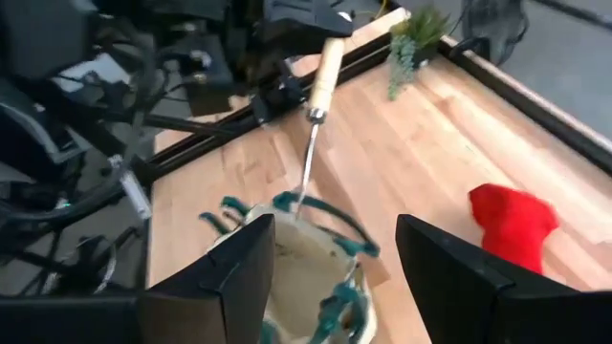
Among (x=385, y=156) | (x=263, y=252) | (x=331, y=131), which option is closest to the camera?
(x=263, y=252)

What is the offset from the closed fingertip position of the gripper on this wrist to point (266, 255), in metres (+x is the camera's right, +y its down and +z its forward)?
(-0.024, 0.005, -0.020)

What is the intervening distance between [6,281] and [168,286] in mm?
2984

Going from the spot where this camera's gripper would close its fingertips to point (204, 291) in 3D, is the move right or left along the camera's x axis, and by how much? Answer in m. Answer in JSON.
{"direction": "left", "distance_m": 0.031}

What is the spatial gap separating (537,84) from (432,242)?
1.896 meters

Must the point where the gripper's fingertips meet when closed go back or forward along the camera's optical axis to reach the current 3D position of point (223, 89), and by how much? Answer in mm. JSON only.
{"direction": "forward", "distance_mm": 99}

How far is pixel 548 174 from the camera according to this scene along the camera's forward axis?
17.16 inches

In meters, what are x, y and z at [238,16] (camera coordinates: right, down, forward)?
(-0.054, -0.116, 0.228)

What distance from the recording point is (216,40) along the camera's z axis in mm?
213

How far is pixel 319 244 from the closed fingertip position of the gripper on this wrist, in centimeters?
24.6

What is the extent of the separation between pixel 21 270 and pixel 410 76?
2.797 m

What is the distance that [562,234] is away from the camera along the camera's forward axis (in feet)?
1.270

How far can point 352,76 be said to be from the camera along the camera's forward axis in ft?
2.375

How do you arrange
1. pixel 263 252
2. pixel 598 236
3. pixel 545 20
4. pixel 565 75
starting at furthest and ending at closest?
pixel 545 20 > pixel 565 75 > pixel 598 236 > pixel 263 252

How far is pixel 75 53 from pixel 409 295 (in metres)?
0.421

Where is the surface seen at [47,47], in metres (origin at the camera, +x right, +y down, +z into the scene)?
(-0.139, -0.066, 0.161)

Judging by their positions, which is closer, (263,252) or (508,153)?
(263,252)

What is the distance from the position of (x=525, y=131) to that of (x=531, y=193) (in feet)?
0.379

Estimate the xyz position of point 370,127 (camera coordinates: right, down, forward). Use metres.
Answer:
(0.115, -0.089, 0.610)

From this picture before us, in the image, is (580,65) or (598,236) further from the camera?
(580,65)

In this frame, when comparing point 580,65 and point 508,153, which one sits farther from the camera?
point 580,65

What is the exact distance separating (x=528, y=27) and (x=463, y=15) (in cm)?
59.6

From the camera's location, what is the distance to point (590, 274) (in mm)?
354

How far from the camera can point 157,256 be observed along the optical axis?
1.988ft

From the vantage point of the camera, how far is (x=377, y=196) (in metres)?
0.515

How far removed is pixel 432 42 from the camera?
61.5 cm

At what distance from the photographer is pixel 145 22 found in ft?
0.693
